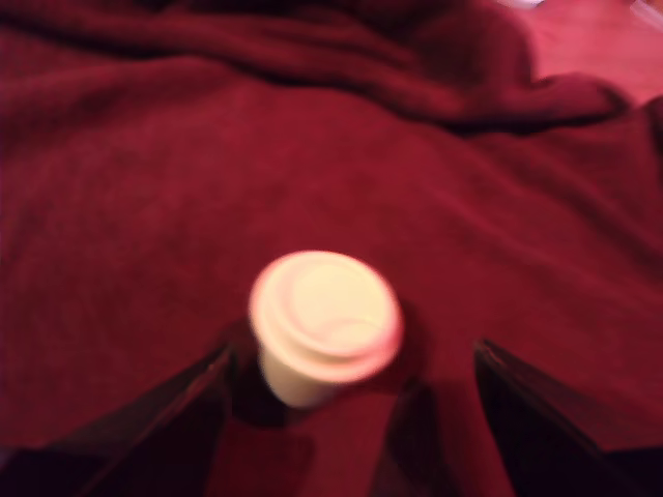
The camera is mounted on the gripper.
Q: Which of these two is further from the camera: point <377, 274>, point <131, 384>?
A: point <377, 274>
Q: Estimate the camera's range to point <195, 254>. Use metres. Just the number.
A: 0.155
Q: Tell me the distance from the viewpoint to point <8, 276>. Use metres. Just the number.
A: 0.135
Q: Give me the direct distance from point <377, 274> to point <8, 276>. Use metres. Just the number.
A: 0.115
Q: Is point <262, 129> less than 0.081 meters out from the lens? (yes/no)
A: No.
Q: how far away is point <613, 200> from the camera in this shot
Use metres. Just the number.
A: 0.224
